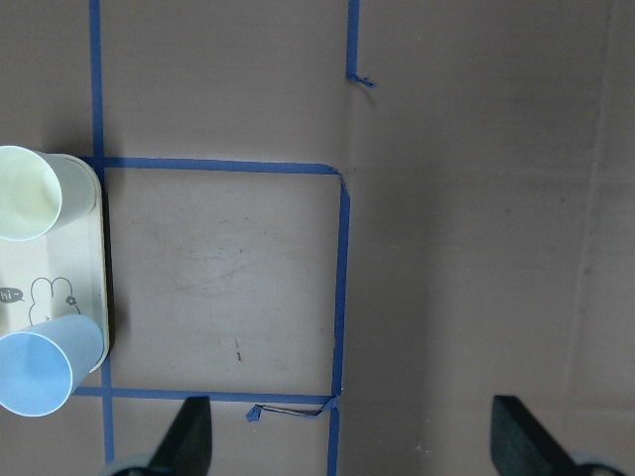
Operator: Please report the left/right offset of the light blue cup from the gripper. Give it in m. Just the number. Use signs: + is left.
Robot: +0.285
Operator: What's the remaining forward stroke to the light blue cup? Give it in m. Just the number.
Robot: 0.284
